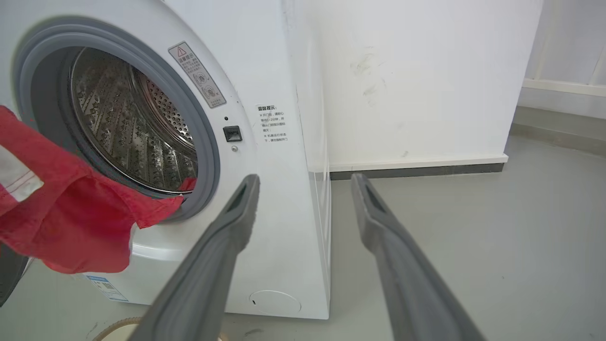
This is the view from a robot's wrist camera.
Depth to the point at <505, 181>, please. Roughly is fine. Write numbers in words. Eighty-six centimetres.
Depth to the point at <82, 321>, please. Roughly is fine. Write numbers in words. Sixty-one centimetres.
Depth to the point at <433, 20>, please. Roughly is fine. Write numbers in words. Sixty-nine centimetres.
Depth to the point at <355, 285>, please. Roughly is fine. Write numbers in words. Sixty-one centimetres.
